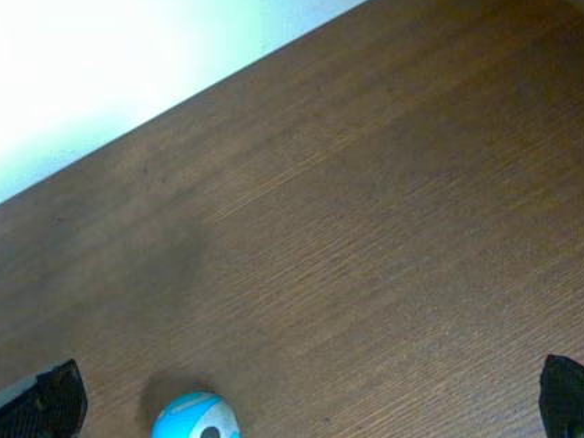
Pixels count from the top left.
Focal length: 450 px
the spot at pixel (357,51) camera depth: 18.1in
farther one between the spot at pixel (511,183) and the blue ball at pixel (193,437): The spot at pixel (511,183)
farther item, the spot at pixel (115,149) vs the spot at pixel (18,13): The spot at pixel (115,149)
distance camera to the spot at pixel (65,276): 16.3in
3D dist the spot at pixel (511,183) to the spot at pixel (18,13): 16.0in
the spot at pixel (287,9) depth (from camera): 17.6in
